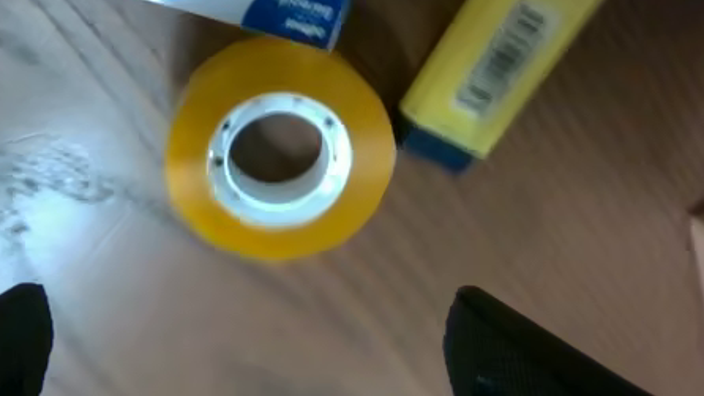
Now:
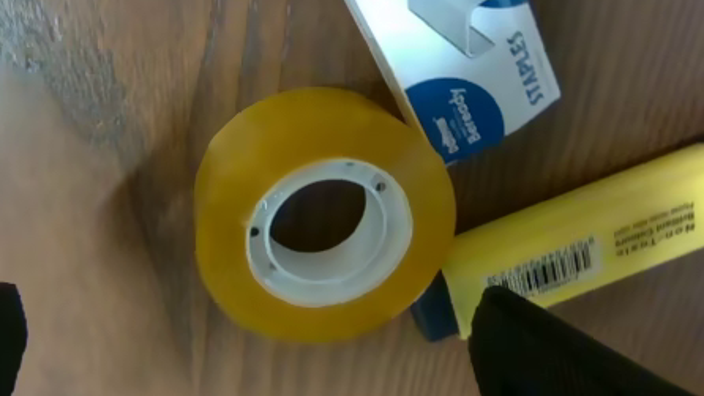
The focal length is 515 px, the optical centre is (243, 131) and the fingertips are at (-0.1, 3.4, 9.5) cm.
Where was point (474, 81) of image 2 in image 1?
out of view
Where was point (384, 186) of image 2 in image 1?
[299, 99]
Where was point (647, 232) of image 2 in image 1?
out of view
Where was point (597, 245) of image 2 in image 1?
out of view
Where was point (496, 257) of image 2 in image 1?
[447, 77]
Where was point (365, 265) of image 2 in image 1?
[332, 159]
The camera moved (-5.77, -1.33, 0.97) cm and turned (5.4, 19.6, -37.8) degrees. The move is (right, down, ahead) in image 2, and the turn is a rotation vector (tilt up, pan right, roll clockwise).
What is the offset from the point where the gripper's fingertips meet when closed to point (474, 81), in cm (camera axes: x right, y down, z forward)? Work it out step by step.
Match in image 1: out of view, so can't triangulate
Depth ≈ 10.2 cm
Right of the camera = (x − centre x) × depth ÷ focal length = (474 − 243) × 10.2 ÷ 515 = 4.6 cm
Down from the camera = (y − centre y) × depth ÷ focal length = (81 − 131) × 10.2 ÷ 515 = -1.0 cm
From the fingertips = (right, down, depth) − fingertips = (4.6, -1.0, 10.2) − (-0.1, 3.4, 9.5) = (4.7, -4.4, 0.7) cm
Is that point where the fingertips would close? no
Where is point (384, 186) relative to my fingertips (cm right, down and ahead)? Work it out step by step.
Match in image 1: (299, 99)
Lens distortion: small
Without the rotation = (299, 99) rotated by (-5.4, -19.6, 37.8) degrees = (125, 129)
Parallax in x = 125 − 384 = -259 px
Pixels from centre = 125 − 243 = -118 px
Depth = (focal length × move right − pixels from centre × move ahead) ÷ parallax = (515 × (-5.77) − (-118) × 0.97) ÷ (-259) = (-2971.55 − (-114.46)) ÷ (-259) = -2857.09 ÷ (-259) = 11.0 cm
Right of the camera = (x − centre x) × depth ÷ focal length = (384 − 243) × 11.0 ÷ 515 = 3.0 cm
Down from the camera = (y − centre y) × depth ÷ focal length = (186 − 131) × 11.0 ÷ 515 = 1.2 cm
From the fingertips = (right, down, depth) − fingertips = (3.0, 1.2, 11.0) − (-0.1, 3.4, 9.5) = (3.1, -2.2, 1.5) cm
Is that point where the fingertips would close? no
